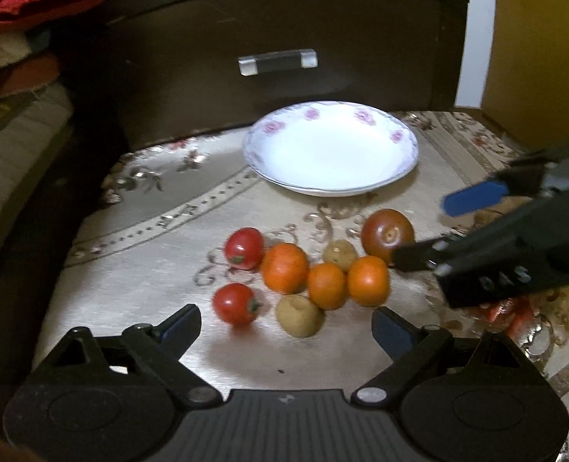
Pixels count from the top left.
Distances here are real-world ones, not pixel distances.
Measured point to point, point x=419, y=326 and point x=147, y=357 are 0.169 metres apart.
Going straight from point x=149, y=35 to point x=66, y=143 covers 0.178 metres.
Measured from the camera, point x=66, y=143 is 0.292 metres away.
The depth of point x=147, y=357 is 0.073 metres.
